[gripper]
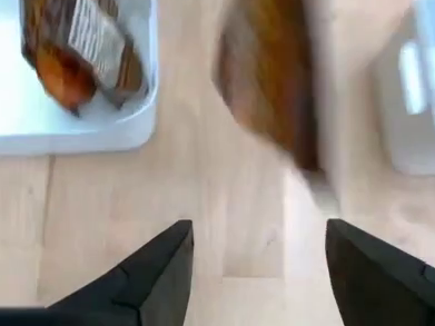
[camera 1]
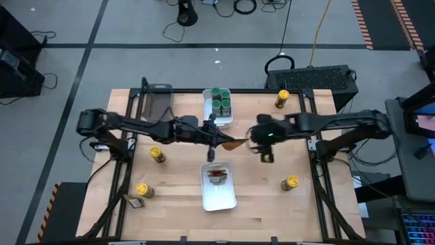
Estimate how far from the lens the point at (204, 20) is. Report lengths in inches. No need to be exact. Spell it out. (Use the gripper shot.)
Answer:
Thirteen inches
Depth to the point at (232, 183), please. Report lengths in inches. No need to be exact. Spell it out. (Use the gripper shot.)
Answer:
Twelve inches
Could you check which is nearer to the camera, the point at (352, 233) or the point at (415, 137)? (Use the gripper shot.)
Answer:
The point at (352, 233)
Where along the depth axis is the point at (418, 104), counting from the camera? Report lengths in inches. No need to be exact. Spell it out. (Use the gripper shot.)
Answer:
Ten inches
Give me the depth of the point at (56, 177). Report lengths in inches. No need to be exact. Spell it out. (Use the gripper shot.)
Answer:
Eleven inches
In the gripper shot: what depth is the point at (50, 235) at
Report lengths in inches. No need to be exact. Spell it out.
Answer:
Eleven inches
